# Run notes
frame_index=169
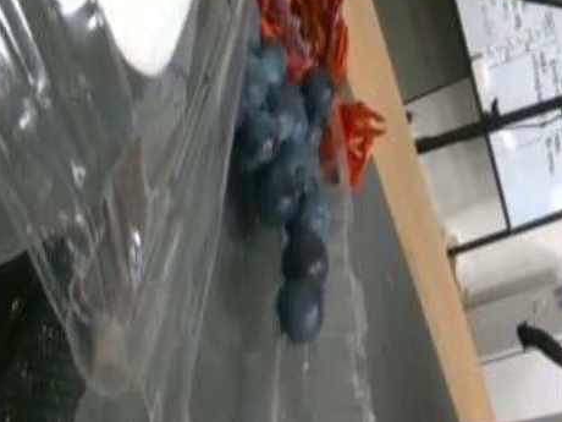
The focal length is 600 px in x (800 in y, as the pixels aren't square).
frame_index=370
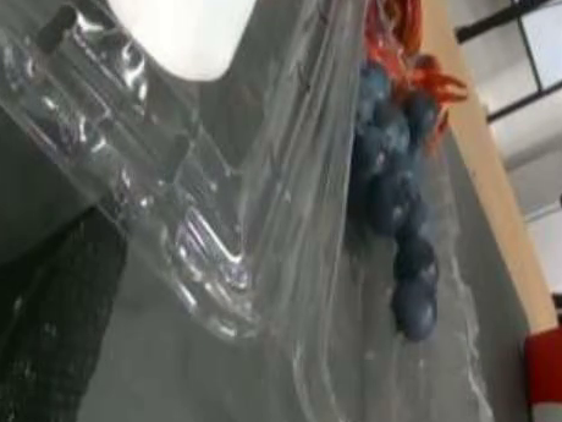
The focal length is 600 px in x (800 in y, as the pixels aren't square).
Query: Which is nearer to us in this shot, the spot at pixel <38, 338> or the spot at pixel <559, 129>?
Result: spot at pixel <38, 338>
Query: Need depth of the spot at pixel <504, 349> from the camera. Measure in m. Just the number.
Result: 0.49
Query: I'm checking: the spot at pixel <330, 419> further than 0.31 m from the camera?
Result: No.
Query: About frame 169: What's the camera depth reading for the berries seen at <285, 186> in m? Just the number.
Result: 0.24
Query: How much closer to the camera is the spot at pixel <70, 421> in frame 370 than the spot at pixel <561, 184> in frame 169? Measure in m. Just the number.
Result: 2.51
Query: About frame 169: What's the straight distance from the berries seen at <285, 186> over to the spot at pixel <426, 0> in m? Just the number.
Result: 2.50
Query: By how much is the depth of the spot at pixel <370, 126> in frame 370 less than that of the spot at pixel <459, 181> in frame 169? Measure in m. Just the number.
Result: 2.62
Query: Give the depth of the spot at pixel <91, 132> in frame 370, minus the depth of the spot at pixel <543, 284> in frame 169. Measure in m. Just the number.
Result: -2.82
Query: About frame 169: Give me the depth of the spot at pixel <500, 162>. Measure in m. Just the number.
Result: 2.62
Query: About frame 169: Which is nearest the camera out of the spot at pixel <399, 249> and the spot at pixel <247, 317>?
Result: spot at pixel <247, 317>
